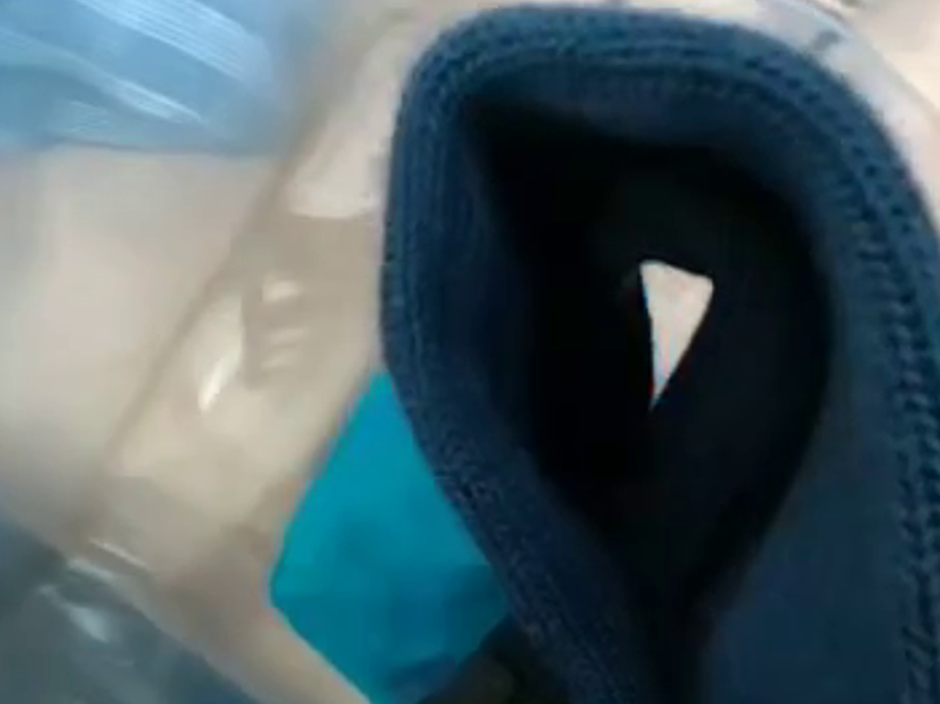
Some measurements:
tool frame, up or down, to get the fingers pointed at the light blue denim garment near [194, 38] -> Shift up.
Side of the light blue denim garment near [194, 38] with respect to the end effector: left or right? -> I'm going with left.
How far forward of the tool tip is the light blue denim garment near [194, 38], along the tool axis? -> 9.3 centimeters from the fingertips.
